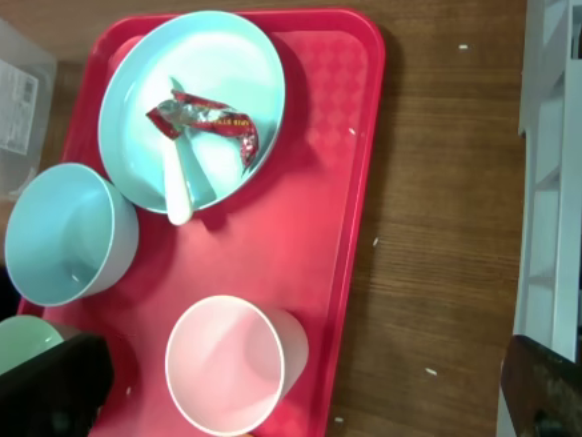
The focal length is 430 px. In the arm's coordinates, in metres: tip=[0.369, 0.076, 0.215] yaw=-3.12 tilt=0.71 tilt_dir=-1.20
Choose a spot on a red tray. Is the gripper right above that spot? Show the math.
Red tray: at (263, 249)
Where the gripper would land: (394, 316)
Offset right in the image: about -0.101 m
Offset up in the image: about 0.049 m
Image right, in the arm's axes = (cos(yaw), sin(yaw)) = (cos(-3.12), sin(-3.12)) = (-1.000, -0.022)
Image up, in the arm's axes = (-sin(yaw), cos(yaw)) = (0.022, -1.000)
Move = offset right * image right + offset up * image up = -0.101 * (-1.000, -0.022) + 0.049 * (0.022, -1.000) = (0.102, -0.047) m
Target = tip + move = (0.369, 0.076) + (0.102, -0.047) = (0.471, 0.029) m
Distance to move = sqrt(0.102^2 + (-0.047)^2) = 0.112 m
Lined up (within 0.02 m)? 0.112 >= 0.02, so no
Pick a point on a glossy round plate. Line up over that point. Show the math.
Glossy round plate: at (207, 52)
Where the gripper would land: (394, 316)
Offset right in the image: about -0.159 m
Offset up in the image: about 0.232 m
Image right, in the arm's axes = (cos(yaw), sin(yaw)) = (cos(-3.12), sin(-3.12)) = (-1.000, -0.022)
Image up, in the arm's axes = (-sin(yaw), cos(yaw)) = (0.022, -1.000)
Move = offset right * image right + offset up * image up = -0.159 * (-1.000, -0.022) + 0.232 * (0.022, -1.000) = (0.164, -0.229) m
Target = tip + move = (0.369, 0.076) + (0.164, -0.229) = (0.533, -0.153) m
Distance to move = sqrt(0.164^2 + (-0.229)^2) = 0.282 m
Lined up before the move (within 0.02 m)? 0.282 >= 0.02, so no
